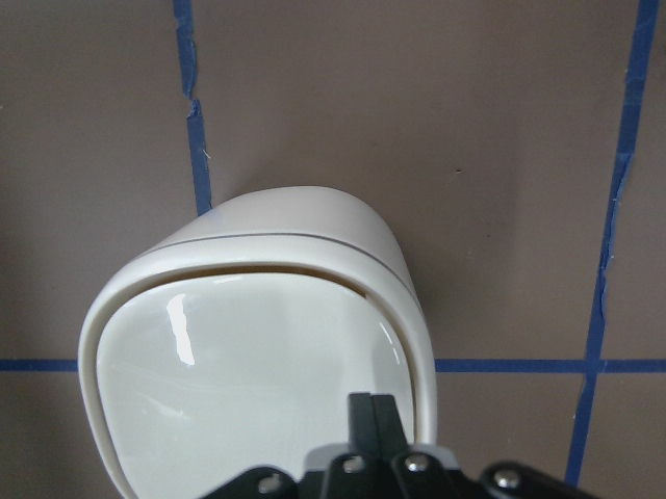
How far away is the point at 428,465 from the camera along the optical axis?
0.368ft

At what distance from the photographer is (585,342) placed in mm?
306

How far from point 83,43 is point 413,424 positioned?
0.845ft

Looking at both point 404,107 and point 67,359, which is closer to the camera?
point 404,107

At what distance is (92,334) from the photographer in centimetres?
16.7

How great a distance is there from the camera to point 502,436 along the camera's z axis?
33.2cm

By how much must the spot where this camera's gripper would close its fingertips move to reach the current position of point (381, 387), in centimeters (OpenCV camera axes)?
(0.4, -1.1, 0.7)

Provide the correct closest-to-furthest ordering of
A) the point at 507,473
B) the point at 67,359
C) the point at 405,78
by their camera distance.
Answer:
the point at 507,473 → the point at 405,78 → the point at 67,359

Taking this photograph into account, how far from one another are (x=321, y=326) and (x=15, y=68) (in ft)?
0.796

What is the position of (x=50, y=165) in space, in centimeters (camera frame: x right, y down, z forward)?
(-17.2, -4.8, 28.6)

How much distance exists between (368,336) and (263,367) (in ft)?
0.125

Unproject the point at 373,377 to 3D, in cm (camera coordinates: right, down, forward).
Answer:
(1.2, 4.5, 16.6)

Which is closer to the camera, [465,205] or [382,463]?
[382,463]

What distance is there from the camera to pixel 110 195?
290 mm

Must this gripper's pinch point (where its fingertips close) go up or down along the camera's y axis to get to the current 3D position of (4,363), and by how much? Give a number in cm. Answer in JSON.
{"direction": "down", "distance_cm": 2.2}

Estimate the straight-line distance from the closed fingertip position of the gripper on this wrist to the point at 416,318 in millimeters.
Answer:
39

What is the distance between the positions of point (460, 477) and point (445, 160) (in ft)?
0.632

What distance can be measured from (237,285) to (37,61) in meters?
0.210

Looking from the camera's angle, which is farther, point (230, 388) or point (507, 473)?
point (230, 388)

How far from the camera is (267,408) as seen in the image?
17.1cm

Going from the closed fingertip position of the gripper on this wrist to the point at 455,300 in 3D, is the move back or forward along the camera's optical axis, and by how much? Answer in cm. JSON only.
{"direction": "forward", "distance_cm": 14.2}

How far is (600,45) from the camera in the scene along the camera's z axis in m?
0.251

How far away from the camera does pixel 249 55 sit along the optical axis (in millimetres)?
261

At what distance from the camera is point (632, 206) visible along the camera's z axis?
0.278 metres

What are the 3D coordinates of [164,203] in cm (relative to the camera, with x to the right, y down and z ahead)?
(-10.5, -2.6, 28.9)

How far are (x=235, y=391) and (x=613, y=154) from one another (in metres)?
0.238

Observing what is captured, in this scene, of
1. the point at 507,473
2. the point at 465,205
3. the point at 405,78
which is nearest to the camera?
the point at 507,473
